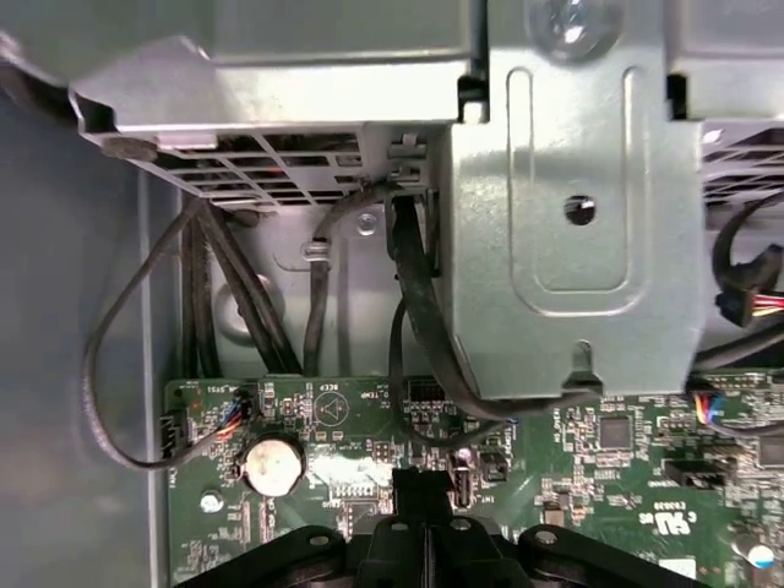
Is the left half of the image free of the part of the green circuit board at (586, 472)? yes
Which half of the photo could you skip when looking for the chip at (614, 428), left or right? left
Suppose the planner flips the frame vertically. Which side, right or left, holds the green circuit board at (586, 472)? right
